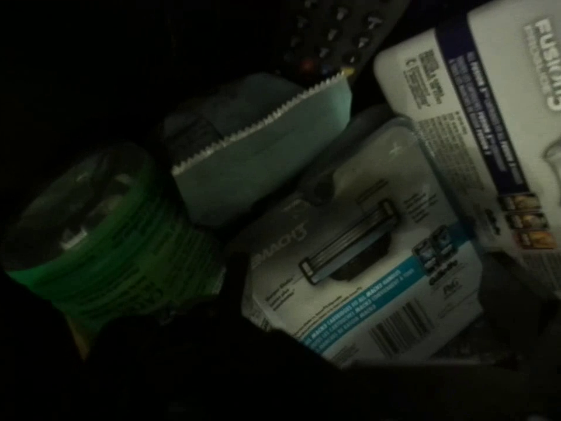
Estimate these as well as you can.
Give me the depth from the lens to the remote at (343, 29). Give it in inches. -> 6.7 inches
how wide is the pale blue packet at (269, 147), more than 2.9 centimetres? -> yes
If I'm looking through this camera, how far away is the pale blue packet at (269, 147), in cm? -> 17.0 centimetres
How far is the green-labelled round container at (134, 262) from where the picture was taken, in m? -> 0.152 metres
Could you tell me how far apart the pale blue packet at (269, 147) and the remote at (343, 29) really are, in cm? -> 5.5 centimetres
